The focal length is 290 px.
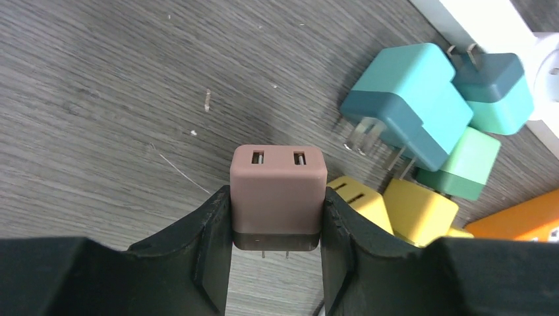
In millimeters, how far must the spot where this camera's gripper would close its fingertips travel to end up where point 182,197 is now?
49

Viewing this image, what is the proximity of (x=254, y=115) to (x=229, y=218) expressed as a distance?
5.7 centimetres

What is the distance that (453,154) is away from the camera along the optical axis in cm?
18.1

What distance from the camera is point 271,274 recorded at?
0.185 meters

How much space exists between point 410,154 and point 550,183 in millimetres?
204

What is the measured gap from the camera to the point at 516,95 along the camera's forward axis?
16.0 cm

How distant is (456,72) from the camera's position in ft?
0.558

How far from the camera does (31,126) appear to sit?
0.393ft

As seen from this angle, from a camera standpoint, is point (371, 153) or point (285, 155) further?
point (371, 153)

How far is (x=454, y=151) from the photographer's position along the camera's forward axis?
0.593 ft

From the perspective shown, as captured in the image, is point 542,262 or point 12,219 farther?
point 12,219

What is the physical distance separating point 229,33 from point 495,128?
0.167 metres

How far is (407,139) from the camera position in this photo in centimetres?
14.4

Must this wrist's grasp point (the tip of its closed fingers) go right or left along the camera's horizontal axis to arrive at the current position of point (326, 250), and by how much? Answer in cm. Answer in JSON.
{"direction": "right", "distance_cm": 2.1}

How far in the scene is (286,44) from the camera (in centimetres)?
14.8

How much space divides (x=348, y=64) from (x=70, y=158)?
14.9 centimetres

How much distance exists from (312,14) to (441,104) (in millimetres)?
89

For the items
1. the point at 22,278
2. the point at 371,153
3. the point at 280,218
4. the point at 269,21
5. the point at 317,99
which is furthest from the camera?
the point at 371,153

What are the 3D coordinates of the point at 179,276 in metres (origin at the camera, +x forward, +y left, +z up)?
(0.065, 0.023, -0.027)

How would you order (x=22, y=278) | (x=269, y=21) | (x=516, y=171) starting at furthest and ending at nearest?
(x=516, y=171) → (x=269, y=21) → (x=22, y=278)

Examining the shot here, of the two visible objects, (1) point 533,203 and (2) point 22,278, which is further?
(1) point 533,203

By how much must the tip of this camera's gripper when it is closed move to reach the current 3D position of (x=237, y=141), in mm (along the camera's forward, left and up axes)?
(4, 20, 28)

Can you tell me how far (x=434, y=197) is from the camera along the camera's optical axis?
16.6 centimetres

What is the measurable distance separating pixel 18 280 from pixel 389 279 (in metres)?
0.054

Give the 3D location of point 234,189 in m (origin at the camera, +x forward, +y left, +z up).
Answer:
(0.114, 0.018, -0.012)

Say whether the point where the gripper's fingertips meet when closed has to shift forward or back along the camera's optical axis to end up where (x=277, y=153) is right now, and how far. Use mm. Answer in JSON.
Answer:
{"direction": "back", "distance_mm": 28}

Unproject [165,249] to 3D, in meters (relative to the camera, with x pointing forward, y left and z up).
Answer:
(0.069, 0.027, -0.022)
